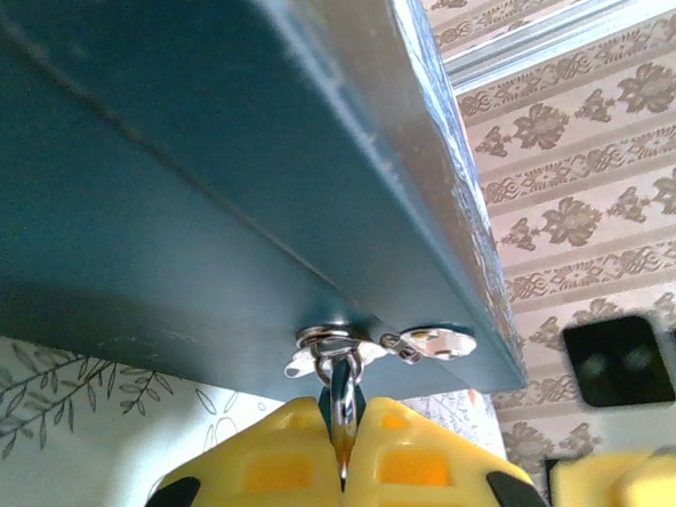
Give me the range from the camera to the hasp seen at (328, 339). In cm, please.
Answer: Around 8.4 centimeters
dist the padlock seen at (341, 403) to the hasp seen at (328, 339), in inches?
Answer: Around 0.5 inches
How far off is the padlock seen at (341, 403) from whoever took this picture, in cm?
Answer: Around 8.2 centimeters
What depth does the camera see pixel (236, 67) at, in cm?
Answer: Around 3.4 centimeters
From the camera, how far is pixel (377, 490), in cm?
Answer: Around 6.0 centimeters
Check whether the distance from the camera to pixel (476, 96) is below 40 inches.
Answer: Yes
